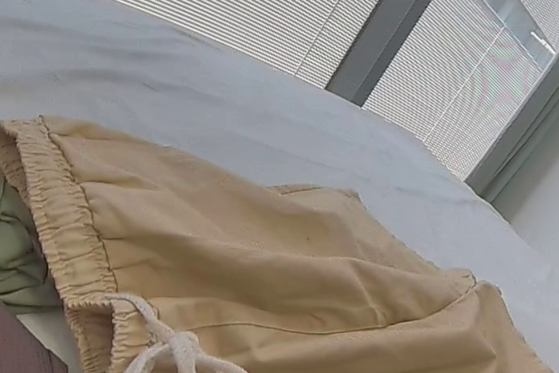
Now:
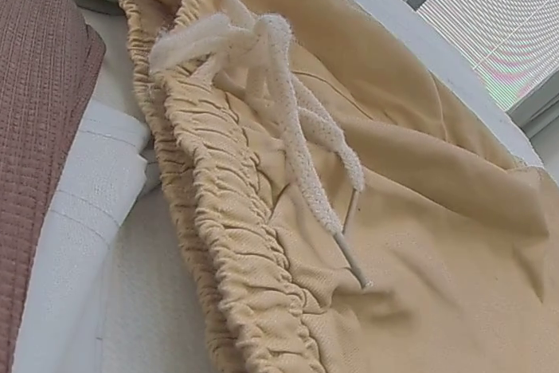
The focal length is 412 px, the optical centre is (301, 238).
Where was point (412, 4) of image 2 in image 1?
[360, 98]
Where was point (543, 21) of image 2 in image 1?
[491, 73]
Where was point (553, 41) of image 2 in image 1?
[505, 89]
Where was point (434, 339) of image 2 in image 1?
out of view
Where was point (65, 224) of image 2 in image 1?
out of view
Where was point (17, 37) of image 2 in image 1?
out of view
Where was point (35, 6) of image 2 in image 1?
out of view
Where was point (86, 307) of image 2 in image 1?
out of view
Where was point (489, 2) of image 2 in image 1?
[436, 69]
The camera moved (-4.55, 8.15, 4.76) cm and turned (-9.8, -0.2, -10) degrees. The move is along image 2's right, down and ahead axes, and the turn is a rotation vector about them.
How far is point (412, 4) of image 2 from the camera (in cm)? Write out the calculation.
In image 1: (360, 98)
Lens distortion: too large to triangulate
Depth ≈ 132.4 cm
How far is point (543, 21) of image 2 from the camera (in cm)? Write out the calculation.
In image 1: (491, 73)
Lens distortion: too large to triangulate
Depth ≈ 154.4 cm
